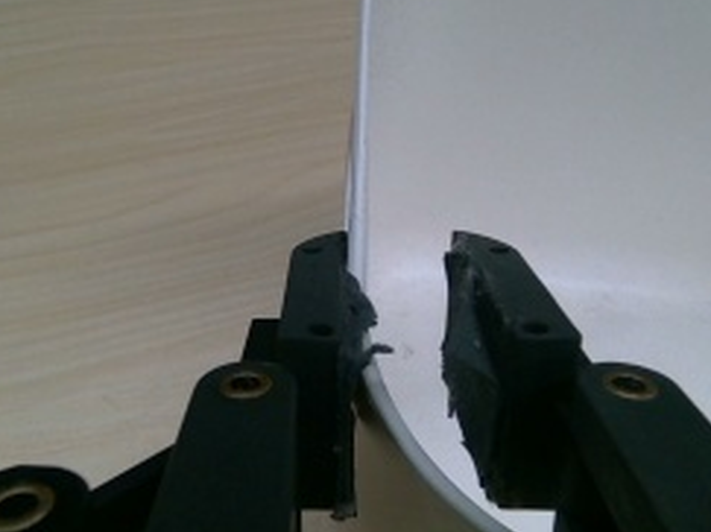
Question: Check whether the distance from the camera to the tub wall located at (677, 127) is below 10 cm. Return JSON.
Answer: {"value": false}

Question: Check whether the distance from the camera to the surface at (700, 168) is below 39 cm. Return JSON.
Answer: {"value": true}

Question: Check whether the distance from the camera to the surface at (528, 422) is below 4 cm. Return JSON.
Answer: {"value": false}

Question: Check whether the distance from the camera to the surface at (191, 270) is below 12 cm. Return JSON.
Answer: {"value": false}

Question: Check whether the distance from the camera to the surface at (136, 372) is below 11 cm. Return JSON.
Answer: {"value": false}

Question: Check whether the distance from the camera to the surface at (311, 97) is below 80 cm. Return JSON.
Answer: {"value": true}

